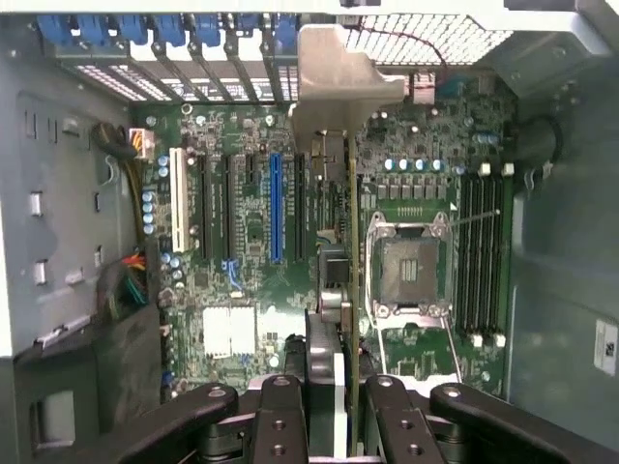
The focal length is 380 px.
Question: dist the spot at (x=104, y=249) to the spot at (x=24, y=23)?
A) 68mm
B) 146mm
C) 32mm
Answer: B) 146mm

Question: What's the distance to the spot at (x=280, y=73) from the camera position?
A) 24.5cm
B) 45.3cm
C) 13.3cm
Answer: A) 24.5cm

